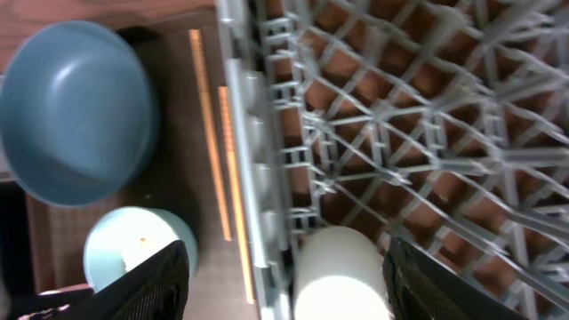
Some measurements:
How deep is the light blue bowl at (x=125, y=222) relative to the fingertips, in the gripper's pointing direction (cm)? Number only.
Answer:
20
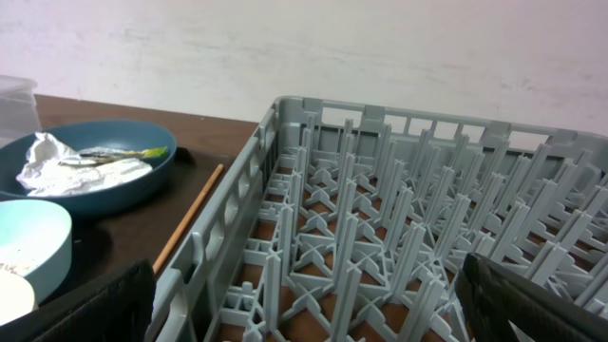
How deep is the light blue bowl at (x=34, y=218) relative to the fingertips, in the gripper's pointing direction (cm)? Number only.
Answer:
17
